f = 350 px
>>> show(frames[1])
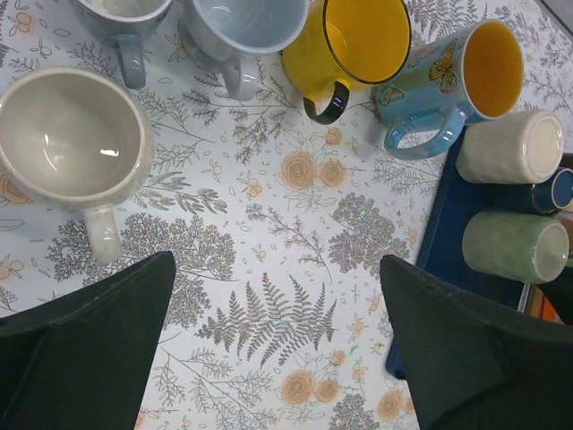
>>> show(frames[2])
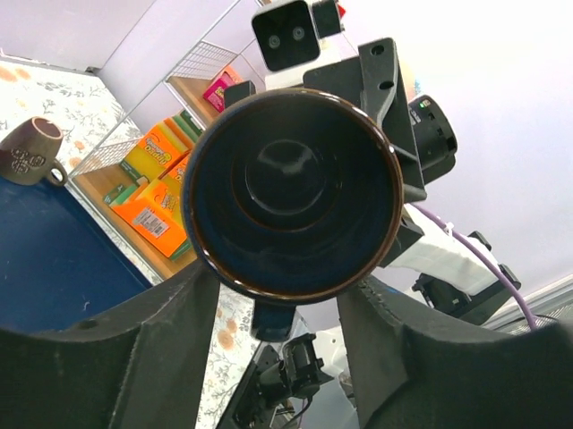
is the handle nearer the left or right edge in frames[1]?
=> Left
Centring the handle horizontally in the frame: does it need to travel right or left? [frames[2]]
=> Right
